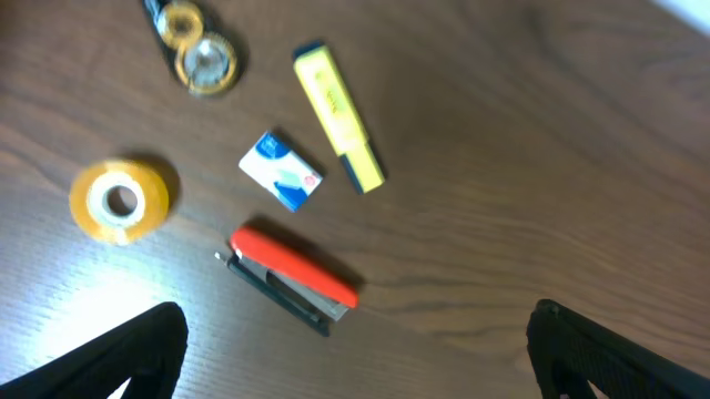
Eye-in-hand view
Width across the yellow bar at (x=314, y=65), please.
0.025m
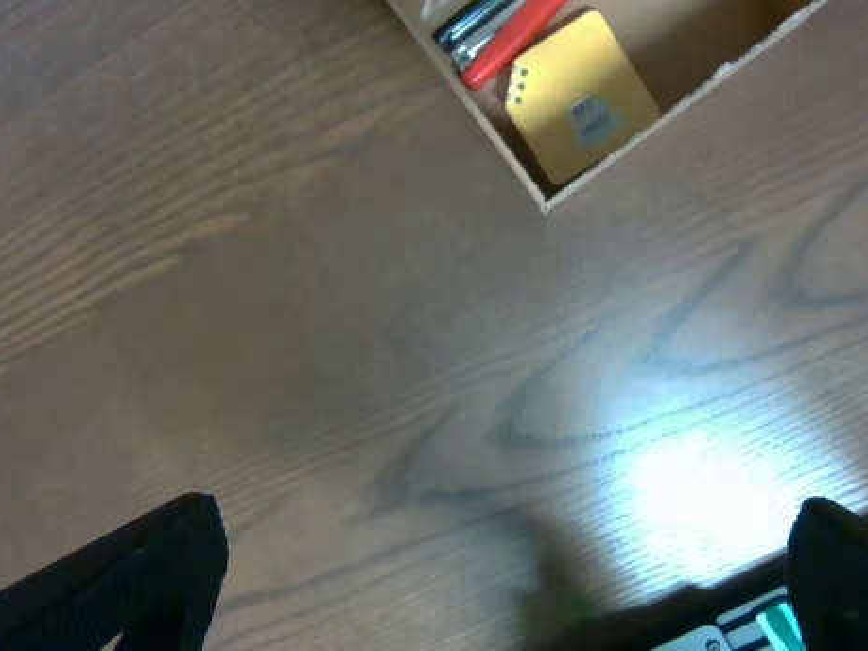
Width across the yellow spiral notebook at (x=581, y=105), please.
0.078m
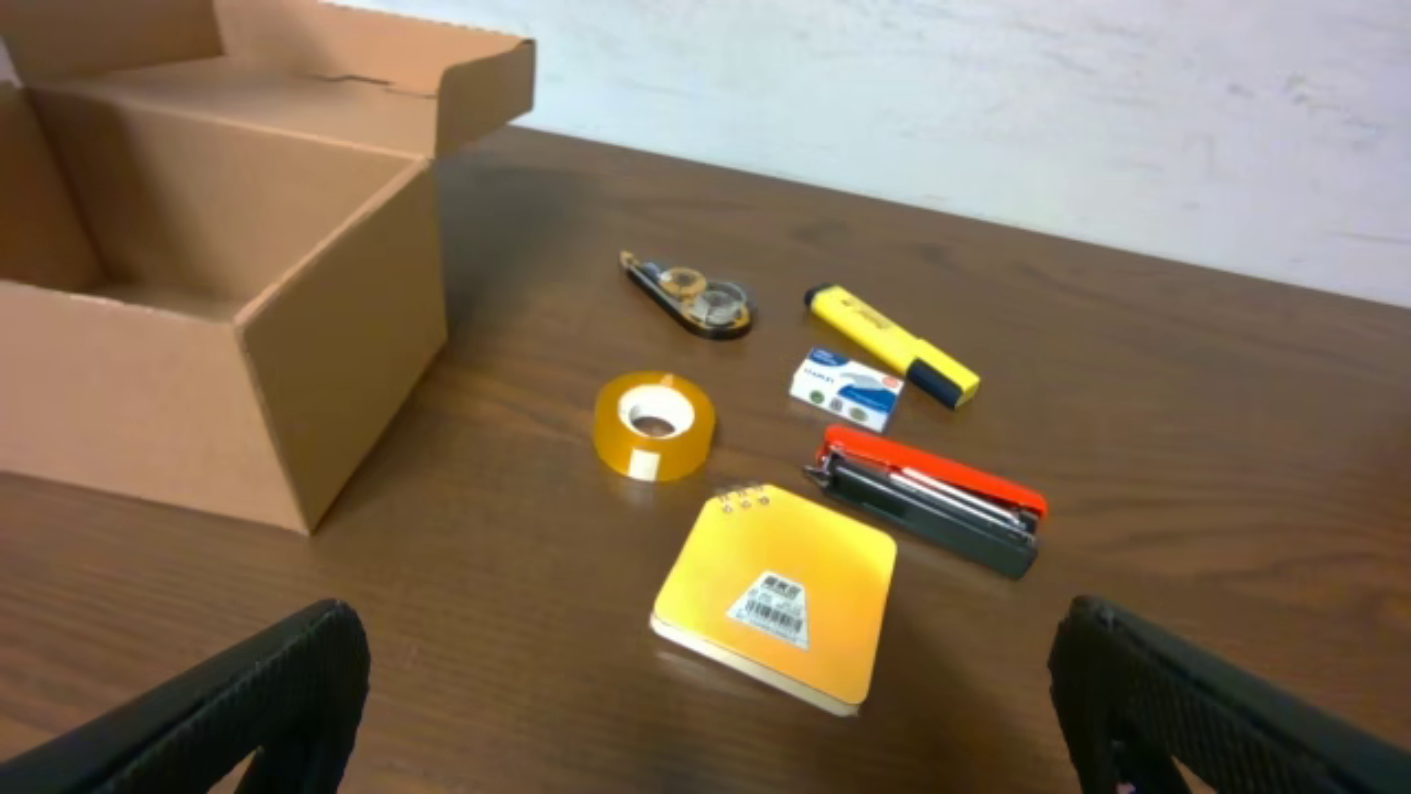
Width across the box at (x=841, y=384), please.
0.030m
